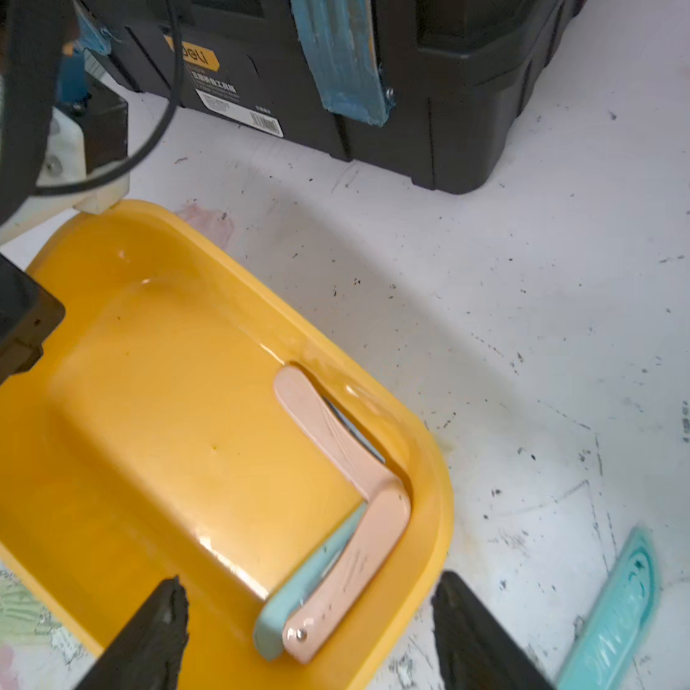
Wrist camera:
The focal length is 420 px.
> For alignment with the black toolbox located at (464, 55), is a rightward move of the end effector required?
yes
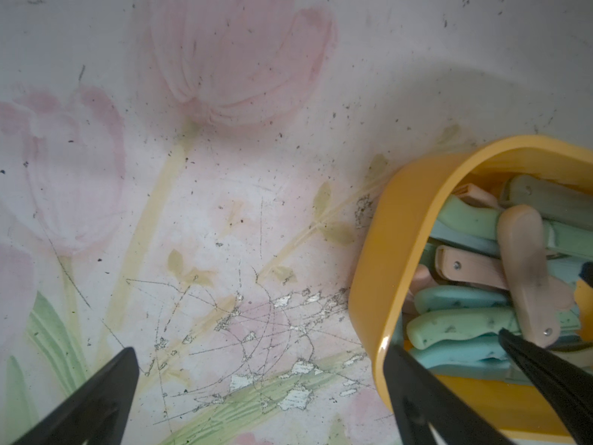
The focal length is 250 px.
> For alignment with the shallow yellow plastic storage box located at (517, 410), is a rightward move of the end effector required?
yes
